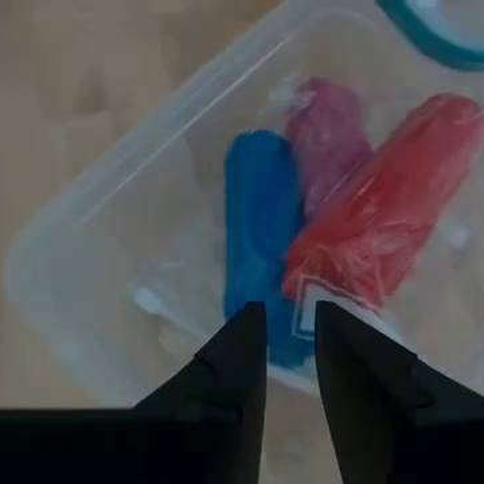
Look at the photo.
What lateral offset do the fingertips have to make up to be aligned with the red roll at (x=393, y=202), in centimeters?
4.5 cm to the right.
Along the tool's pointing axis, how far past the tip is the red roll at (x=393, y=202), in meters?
~0.067 m.
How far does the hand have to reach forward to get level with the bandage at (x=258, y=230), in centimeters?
~8.2 cm.
